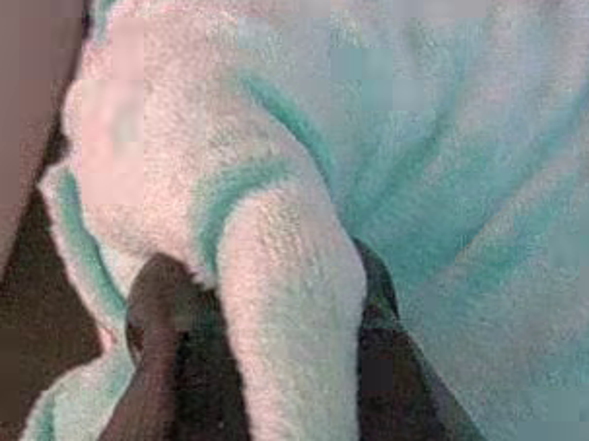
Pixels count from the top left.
Looking at this photo, is point (446,148) farther from the camera than point (191,49)? Return JSON.
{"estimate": true}
What's the depth of point (518,49) in this frame, in cm? Return JSON.
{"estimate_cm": 13.7}
Looking at this photo, what's the depth of point (350,109), in cm? Return JSON.
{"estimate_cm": 11.8}
Point (117,278) — depth, in cm? Return JSON.
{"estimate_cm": 11.2}
Give the depth of point (302,84) relative to the camera. Give it in cm. Return JSON.
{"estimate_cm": 10.4}
the camera and point (271,354) less than 4 cm apart? Return JSON.
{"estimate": false}
How long would a straight line from point (191,49) to point (302,84) be, in cm? Return JSON.
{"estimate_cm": 1.5}
Work out how far point (117,278) is from point (518,49). Give it in cm. Return JSON.
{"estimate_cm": 7.7}
